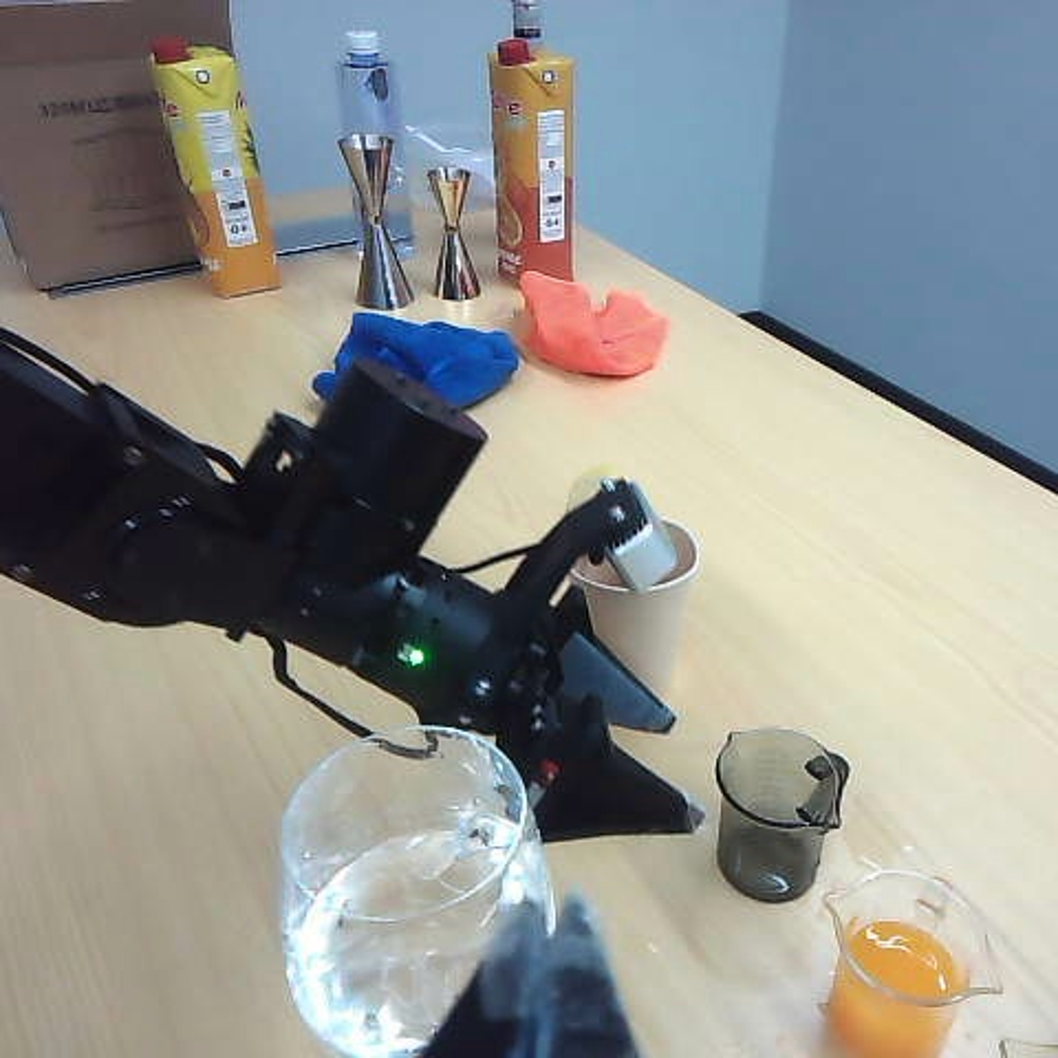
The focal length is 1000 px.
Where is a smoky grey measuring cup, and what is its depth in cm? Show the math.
Position in the image: (779, 781)
Endpoints: (758, 897), (789, 730)
Apparent span = √((789 − 758)² + (897 − 730)²) = 170 px
Physical span ≈ 7.8 cm
Distance = focal length × physical span / apparent span = 1000 × 7.8 / 170 = 45.9 cm
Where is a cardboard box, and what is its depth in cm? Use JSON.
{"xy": [65, 109], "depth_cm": 95.9}
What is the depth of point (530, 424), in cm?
84.8
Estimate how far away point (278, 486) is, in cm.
35.7
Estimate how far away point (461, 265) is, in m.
1.069
